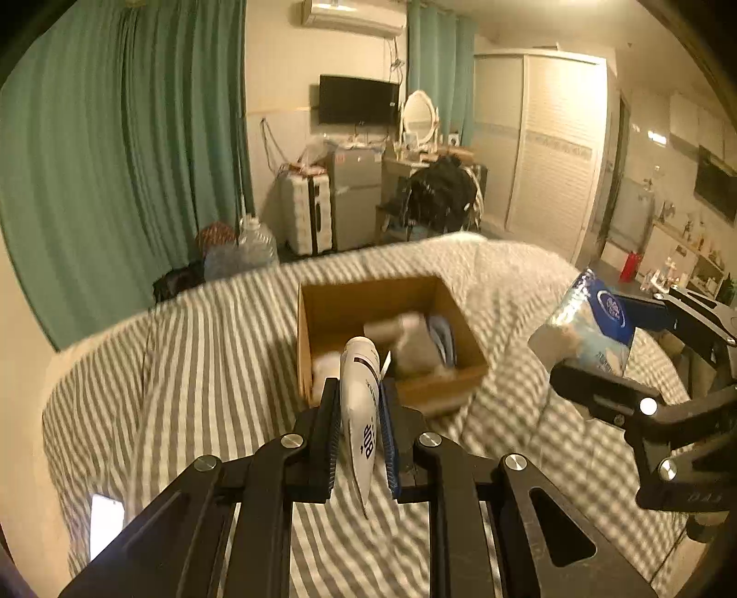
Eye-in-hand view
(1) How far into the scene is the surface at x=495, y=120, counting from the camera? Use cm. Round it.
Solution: 211
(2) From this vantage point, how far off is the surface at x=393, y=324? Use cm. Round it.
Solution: 44
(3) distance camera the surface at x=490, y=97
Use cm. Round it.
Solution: 201
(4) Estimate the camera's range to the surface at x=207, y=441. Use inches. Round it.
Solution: 10
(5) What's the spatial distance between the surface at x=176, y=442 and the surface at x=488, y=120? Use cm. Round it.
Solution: 329
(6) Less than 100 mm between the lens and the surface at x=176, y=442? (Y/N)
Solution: N
